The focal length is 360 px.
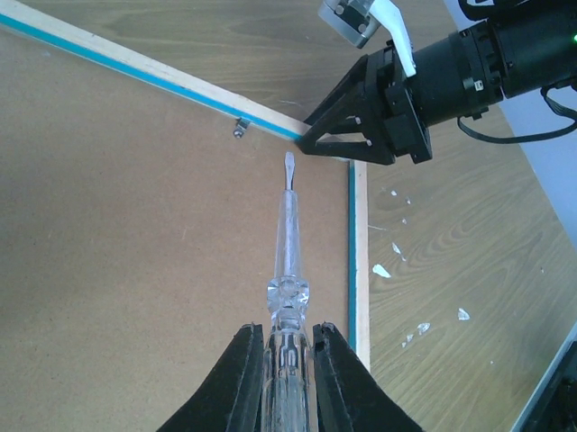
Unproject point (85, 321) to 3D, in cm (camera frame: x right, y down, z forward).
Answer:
(-11.6, 5.9, 20.2)

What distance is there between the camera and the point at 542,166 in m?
0.592

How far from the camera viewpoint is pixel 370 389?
0.193 feet

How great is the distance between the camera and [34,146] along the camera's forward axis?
21.6 centimetres

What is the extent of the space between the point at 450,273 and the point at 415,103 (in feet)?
0.693

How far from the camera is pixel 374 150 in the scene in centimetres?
27.6

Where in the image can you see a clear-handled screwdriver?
(288, 261)

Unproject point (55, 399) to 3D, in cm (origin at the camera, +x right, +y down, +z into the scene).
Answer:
(-12.2, 9.5, 18.5)

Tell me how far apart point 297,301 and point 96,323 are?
6.31 inches

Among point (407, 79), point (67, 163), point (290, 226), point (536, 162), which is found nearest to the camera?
point (290, 226)

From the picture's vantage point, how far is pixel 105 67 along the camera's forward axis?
25.4 centimetres

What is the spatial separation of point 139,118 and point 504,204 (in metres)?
0.476

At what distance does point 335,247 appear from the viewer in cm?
31.3

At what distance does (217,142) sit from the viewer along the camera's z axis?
11.14 inches

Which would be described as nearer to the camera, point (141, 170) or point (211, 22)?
point (141, 170)

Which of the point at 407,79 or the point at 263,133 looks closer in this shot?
the point at 407,79

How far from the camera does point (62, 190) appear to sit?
8.51 inches

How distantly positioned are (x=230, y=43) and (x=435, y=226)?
286mm

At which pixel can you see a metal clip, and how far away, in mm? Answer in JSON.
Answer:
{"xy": [240, 129], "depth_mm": 297}
